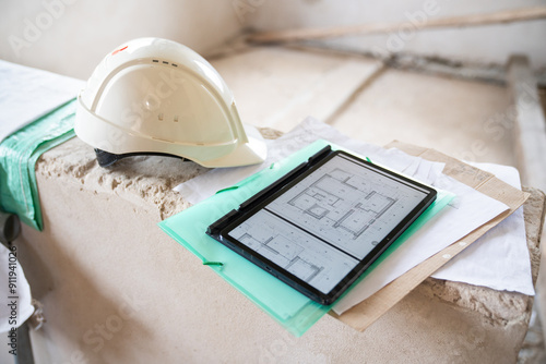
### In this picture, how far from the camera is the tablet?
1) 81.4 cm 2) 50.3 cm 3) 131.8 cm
1

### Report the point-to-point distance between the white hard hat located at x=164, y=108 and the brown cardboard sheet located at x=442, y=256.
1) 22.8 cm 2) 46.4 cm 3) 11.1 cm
2

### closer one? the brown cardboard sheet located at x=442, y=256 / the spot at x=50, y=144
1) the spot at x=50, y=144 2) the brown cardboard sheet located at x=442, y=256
2

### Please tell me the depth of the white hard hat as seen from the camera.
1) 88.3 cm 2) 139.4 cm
1

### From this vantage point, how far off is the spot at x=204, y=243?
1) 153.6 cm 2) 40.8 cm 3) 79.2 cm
3

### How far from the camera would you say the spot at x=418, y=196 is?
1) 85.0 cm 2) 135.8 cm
1

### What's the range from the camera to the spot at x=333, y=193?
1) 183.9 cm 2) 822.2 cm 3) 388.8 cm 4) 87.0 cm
4

